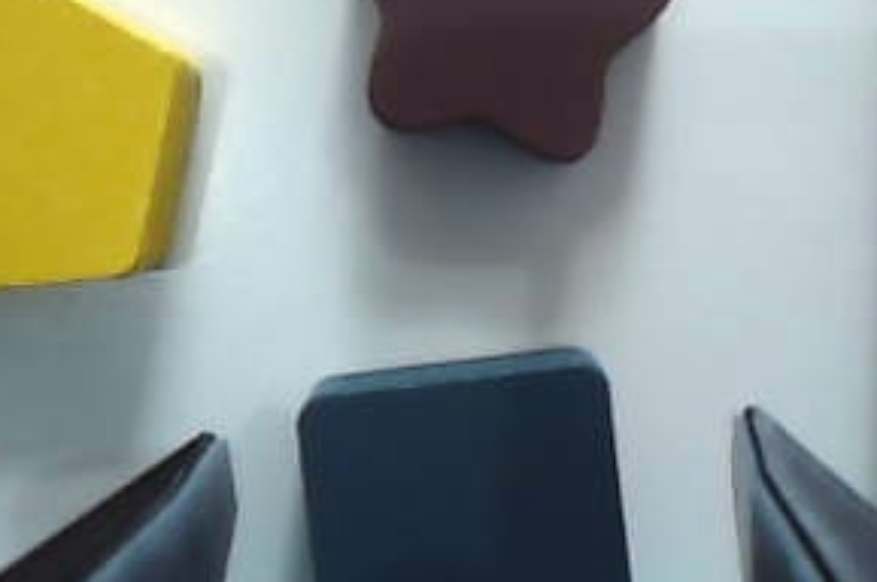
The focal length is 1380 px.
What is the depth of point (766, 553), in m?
0.121
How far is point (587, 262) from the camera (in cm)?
15.2
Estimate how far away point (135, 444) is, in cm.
15.2
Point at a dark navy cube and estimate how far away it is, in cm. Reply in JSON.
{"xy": [465, 516], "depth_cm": 14.2}
